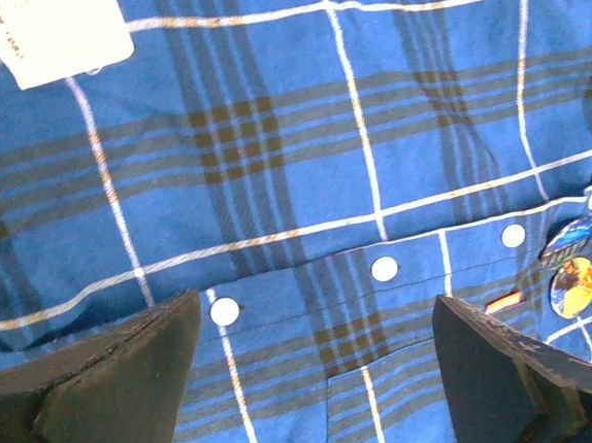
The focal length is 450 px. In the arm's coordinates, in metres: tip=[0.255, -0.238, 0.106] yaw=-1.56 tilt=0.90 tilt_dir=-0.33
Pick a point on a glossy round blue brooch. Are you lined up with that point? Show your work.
Glossy round blue brooch: at (568, 239)
Spot straight below the gripper: (264, 286)
Error right in the image: about 0.195 m
Error up in the image: about 0.022 m
Image right, in the arm's axes = (cos(yaw), sin(yaw)) = (cos(-1.56), sin(-1.56)) = (0.011, -1.000)
Image up, in the arm's axes = (-sin(yaw), cos(yaw)) = (1.000, 0.011)
Move = error right * image right + error up * image up = 0.195 * (0.011, -1.000) + 0.022 * (1.000, 0.011) = (0.024, -0.195) m
Target = tip + move = (0.255, -0.238) + (0.024, -0.195) = (0.279, -0.433) m
Length of the move = sqrt(0.024^2 + (-0.195)^2) = 0.196 m
Lined up (within 0.02 m)? 0.196 >= 0.02, so no
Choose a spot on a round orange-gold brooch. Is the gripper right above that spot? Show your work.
Round orange-gold brooch: at (573, 286)
Spot straight below the gripper: (264, 286)
Error right in the image: about 0.223 m
Error up in the image: about -0.011 m
Image right, in the arm's axes = (cos(yaw), sin(yaw)) = (cos(-1.56), sin(-1.56)) = (0.011, -1.000)
Image up, in the arm's axes = (-sin(yaw), cos(yaw)) = (1.000, 0.011)
Move = error right * image right + error up * image up = 0.223 * (0.011, -1.000) + (-0.011) * (1.000, 0.011) = (-0.009, -0.223) m
Target = tip + move = (0.255, -0.238) + (-0.009, -0.223) = (0.246, -0.461) m
Length of the move = sqrt((-0.009)^2 + (-0.223)^2) = 0.223 m
Lined up (within 0.02 m)? 0.223 >= 0.02, so no
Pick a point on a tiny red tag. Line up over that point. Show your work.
Tiny red tag: at (504, 302)
Spot straight below the gripper: (264, 286)
Error right in the image: about 0.142 m
Error up in the image: about -0.015 m
Image right, in the arm's axes = (cos(yaw), sin(yaw)) = (cos(-1.56), sin(-1.56)) = (0.011, -1.000)
Image up, in the arm's axes = (-sin(yaw), cos(yaw)) = (1.000, 0.011)
Move = error right * image right + error up * image up = 0.142 * (0.011, -1.000) + (-0.015) * (1.000, 0.011) = (-0.013, -0.142) m
Target = tip + move = (0.255, -0.238) + (-0.013, -0.142) = (0.242, -0.380) m
Length of the move = sqrt((-0.013)^2 + (-0.142)^2) = 0.143 m
Lined up to begin with (within 0.02 m)? 0.143 >= 0.02, so no
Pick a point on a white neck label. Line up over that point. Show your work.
White neck label: at (53, 36)
Spot straight below the gripper: (264, 286)
Error right in the image: about -0.086 m
Error up in the image: about 0.105 m
Image right, in the arm's axes = (cos(yaw), sin(yaw)) = (cos(-1.56), sin(-1.56)) = (0.011, -1.000)
Image up, in the arm's axes = (-sin(yaw), cos(yaw)) = (1.000, 0.011)
Move = error right * image right + error up * image up = -0.086 * (0.011, -1.000) + 0.105 * (1.000, 0.011) = (0.104, 0.087) m
Target = tip + move = (0.255, -0.238) + (0.104, 0.087) = (0.359, -0.151) m
Length of the move = sqrt(0.104^2 + 0.087^2) = 0.136 m
Lined up to begin with (within 0.02 m)? 0.136 >= 0.02, so no
